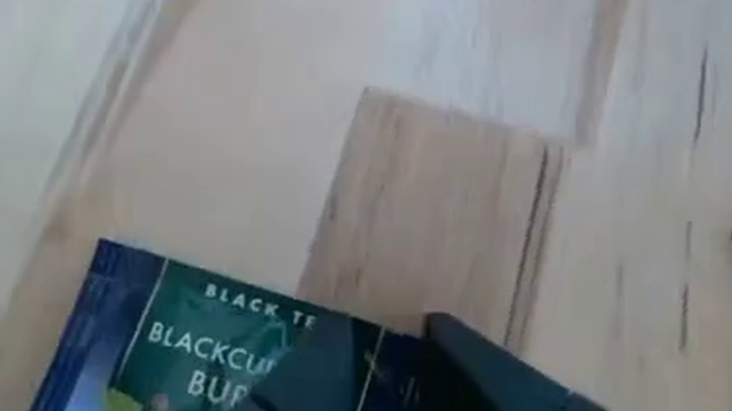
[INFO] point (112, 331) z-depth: 0.09 m
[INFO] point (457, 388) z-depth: 0.08 m
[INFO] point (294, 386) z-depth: 0.07 m
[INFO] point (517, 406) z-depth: 0.07 m
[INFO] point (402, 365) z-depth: 0.09 m
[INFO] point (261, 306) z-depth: 0.09 m
